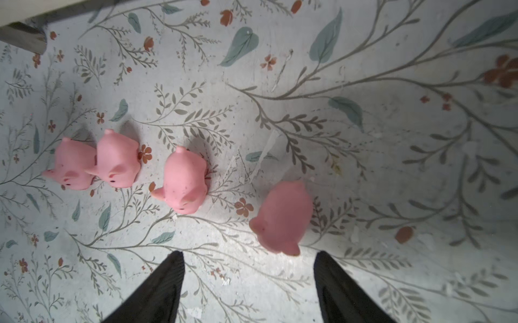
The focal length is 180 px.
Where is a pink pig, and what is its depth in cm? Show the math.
Location: (182, 192)
Opposite edges: (164, 171), (206, 193)
Apparent size = √((206 - 164)² + (193 - 171)²) = 47 px
Actual size ≈ 3.4 cm
Distance from the camera = focal length × actual size / apparent size = 180 × 3.4 / 47 = 13.0 cm
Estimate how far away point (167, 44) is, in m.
0.157
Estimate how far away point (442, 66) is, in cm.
10.0
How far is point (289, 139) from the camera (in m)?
0.127
